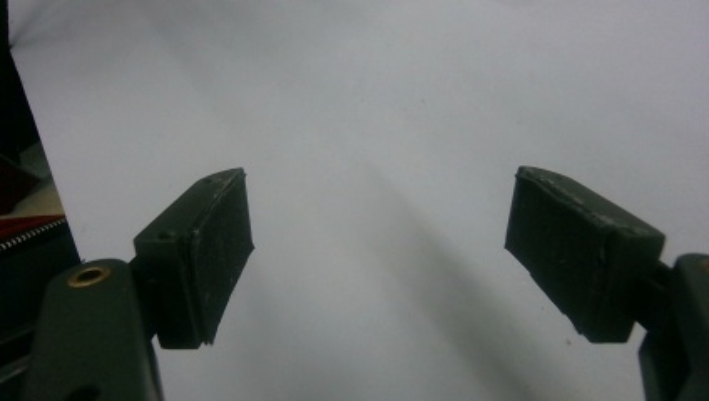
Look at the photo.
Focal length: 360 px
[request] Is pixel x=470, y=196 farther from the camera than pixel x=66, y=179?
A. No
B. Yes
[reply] A. No
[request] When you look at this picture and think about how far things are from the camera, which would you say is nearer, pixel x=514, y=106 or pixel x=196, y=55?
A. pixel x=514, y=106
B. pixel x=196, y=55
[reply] A. pixel x=514, y=106
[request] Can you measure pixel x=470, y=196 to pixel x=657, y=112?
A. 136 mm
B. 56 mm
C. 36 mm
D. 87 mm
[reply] D. 87 mm
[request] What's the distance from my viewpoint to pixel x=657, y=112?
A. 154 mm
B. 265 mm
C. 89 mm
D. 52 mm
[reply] A. 154 mm
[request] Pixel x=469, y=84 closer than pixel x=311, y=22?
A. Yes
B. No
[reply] A. Yes
